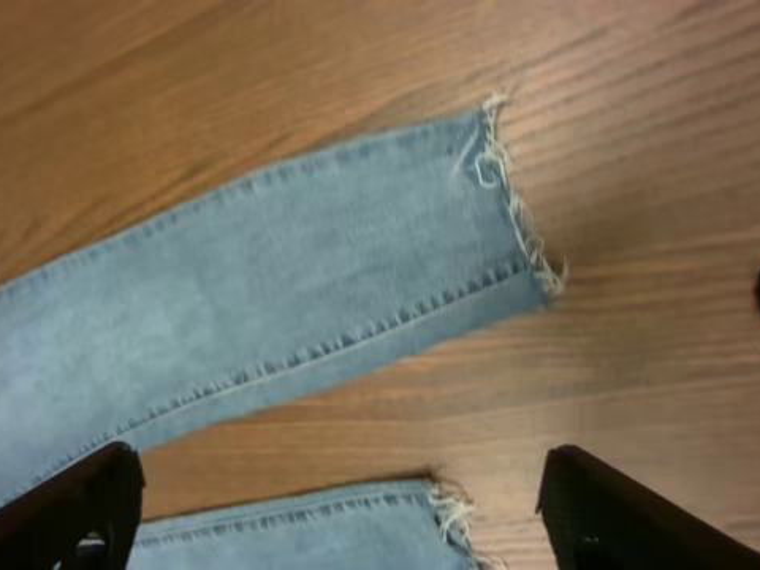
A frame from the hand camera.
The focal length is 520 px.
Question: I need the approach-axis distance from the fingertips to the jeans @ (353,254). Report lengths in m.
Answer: Something like 0.249 metres.

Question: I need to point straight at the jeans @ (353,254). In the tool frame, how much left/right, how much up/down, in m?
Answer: In the gripper's frame, pointing the fingers straight at the jeans @ (353,254) calls for a shift of 0.007 metres to the right and 0.054 metres down.

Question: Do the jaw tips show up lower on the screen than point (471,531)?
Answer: No.

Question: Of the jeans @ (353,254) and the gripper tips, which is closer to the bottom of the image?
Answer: The gripper tips are nearer the bottom of the image than the jeans @ (353,254).

